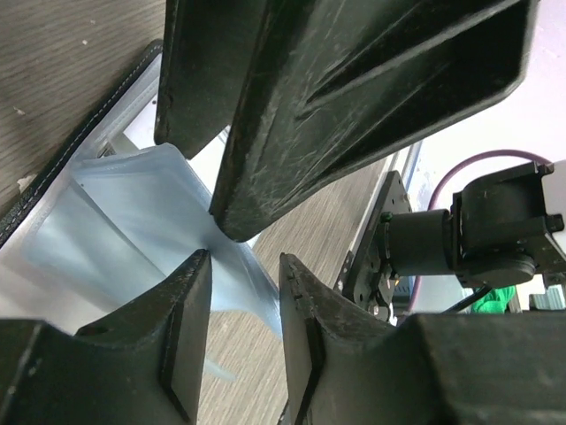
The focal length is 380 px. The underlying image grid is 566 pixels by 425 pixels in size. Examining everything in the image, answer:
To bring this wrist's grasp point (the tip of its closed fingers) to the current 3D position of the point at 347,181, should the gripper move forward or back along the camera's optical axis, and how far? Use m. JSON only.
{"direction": "forward", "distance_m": 0.212}

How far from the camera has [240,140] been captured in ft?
0.277

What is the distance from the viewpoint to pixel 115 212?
5.60 inches

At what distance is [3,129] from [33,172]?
0.017 meters

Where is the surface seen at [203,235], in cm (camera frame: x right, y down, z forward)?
(-2.8, 0.8, 13.0)

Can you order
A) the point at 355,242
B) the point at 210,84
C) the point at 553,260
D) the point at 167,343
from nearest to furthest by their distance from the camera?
the point at 167,343
the point at 210,84
the point at 553,260
the point at 355,242

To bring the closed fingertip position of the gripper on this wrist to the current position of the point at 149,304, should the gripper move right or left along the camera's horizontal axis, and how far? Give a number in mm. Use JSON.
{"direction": "left", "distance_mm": 17}

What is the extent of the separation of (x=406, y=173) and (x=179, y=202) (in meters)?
0.439

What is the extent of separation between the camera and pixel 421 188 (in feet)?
1.824

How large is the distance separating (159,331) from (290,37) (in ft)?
0.198

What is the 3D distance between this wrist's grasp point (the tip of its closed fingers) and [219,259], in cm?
1.3

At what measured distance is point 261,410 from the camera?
220 millimetres

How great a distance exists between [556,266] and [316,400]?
311mm

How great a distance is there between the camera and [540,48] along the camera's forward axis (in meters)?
0.519

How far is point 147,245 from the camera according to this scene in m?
0.149

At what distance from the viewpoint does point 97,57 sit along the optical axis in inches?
6.26

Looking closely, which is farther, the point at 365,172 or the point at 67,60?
the point at 365,172

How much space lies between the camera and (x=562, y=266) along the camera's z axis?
298 millimetres

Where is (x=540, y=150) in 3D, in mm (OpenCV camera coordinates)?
(382, -93, 599)

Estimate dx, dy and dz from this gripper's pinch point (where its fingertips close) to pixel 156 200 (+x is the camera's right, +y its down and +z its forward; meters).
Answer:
(-0.026, -0.023, -0.024)

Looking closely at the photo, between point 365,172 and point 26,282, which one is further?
point 365,172

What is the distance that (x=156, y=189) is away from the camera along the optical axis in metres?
0.120

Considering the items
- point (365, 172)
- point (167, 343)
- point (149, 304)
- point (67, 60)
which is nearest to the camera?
point (167, 343)

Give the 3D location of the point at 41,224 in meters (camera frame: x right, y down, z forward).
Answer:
(-0.086, 0.004, 0.129)

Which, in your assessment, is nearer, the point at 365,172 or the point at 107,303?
the point at 107,303

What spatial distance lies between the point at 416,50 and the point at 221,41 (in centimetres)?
5.5
